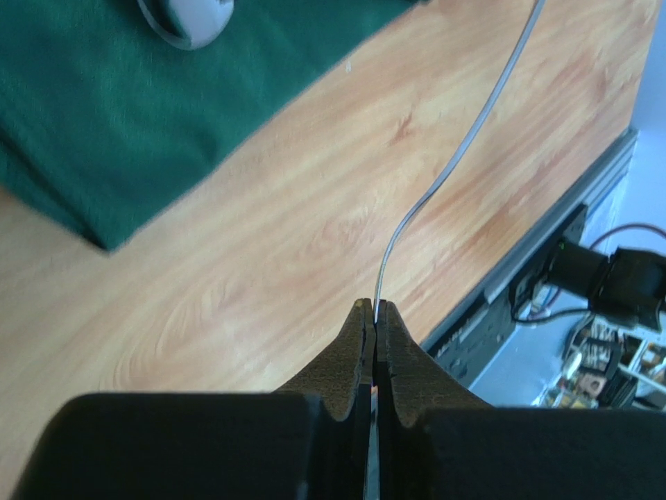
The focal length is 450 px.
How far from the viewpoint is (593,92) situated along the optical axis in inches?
18.44

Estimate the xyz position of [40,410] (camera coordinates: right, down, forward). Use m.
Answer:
(-0.109, 0.061, 0.179)

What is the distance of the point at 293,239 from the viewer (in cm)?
23.7

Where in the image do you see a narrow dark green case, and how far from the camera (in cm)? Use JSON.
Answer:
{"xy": [84, 114], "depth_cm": 13.9}

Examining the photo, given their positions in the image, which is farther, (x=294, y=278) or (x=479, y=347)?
(x=479, y=347)

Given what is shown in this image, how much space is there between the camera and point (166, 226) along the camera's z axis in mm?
185

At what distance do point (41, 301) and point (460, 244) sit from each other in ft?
0.979

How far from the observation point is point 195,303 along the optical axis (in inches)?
8.23

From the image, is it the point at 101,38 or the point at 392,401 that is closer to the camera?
the point at 392,401

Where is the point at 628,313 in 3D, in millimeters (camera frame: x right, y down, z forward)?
(325, 70, 462)

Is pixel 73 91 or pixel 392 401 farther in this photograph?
pixel 73 91

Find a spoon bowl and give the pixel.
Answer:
(183, 12)

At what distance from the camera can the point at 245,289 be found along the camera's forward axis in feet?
0.744

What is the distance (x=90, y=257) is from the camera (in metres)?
0.170

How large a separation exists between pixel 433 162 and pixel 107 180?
0.211 metres

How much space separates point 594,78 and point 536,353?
1.465 feet

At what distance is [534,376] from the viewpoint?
0.783m

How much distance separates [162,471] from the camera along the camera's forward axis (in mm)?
31

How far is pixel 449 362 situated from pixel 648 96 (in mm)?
528

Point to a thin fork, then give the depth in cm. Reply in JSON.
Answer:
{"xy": [449, 167], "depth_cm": 31.4}
